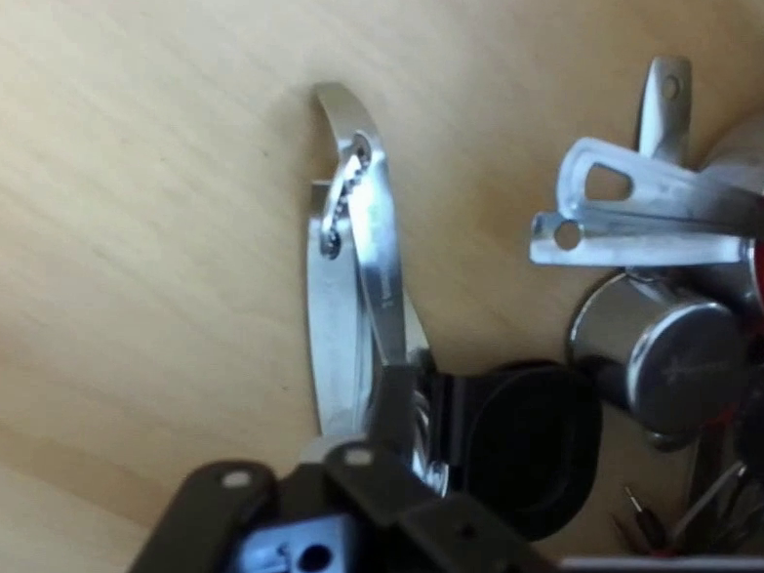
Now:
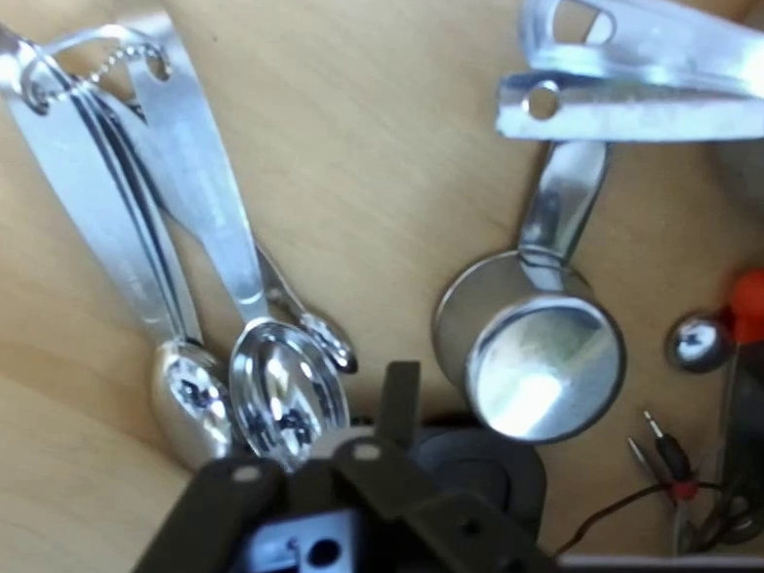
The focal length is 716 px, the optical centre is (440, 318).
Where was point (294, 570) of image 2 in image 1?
on the gripper
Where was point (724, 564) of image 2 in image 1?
on the gripper
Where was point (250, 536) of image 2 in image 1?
on the gripper
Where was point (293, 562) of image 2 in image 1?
on the gripper
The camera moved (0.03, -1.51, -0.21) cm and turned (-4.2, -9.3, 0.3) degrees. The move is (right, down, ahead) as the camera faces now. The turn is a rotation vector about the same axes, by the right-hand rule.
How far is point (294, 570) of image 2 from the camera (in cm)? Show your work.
In image 1: it moves with the camera, so can't triangulate
Depth by eye ≈ 11.5 cm
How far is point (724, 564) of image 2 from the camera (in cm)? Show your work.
In image 1: it moves with the camera, so can't triangulate
Depth by eye ≈ 9.6 cm
